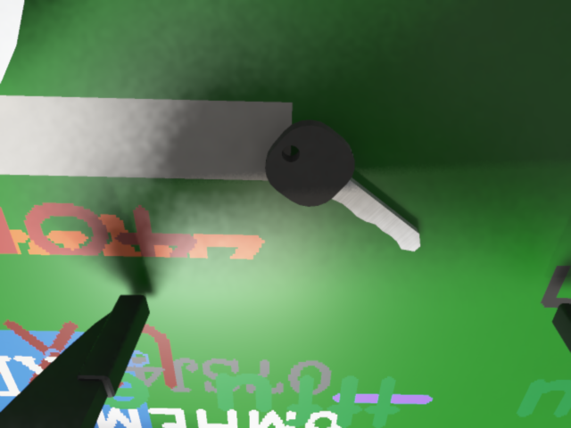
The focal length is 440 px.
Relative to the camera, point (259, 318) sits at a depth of 13 cm.
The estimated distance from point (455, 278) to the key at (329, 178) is 5 cm.
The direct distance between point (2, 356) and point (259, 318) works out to 8 cm.
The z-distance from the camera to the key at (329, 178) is 10 cm.
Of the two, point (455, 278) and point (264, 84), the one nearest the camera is point (264, 84).
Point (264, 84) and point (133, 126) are 3 cm apart.
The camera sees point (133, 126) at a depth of 10 cm.
